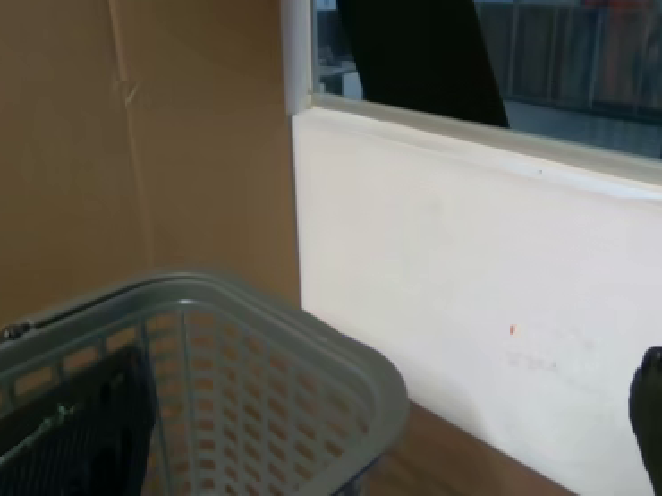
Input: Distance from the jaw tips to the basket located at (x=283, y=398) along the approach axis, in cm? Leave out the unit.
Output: 28
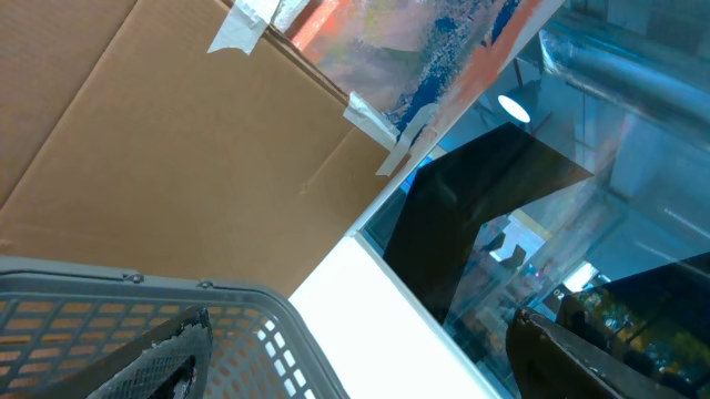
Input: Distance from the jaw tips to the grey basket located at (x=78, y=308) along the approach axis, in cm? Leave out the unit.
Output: 23
